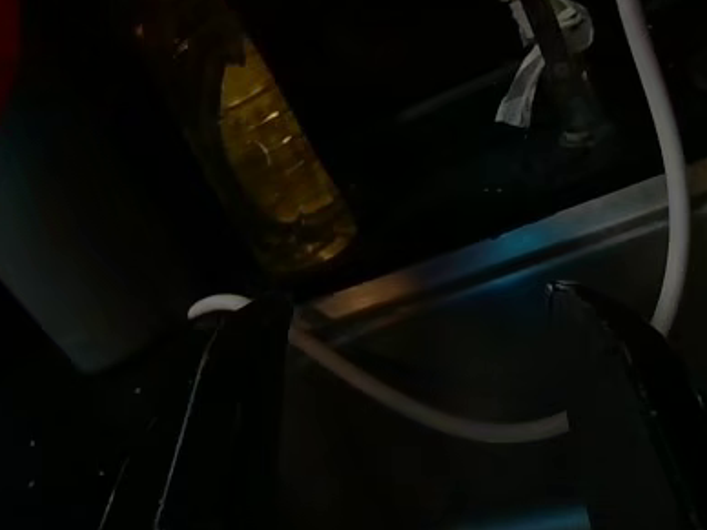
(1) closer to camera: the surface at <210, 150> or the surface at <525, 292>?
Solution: surface at <525, 292>
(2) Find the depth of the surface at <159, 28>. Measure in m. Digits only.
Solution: 0.450
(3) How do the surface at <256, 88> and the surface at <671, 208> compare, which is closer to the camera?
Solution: surface at <671, 208>
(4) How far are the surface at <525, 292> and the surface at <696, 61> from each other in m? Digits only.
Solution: 0.177
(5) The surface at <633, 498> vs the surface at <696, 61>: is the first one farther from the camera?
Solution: Nope
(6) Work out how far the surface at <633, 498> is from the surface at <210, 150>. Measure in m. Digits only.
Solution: 0.457
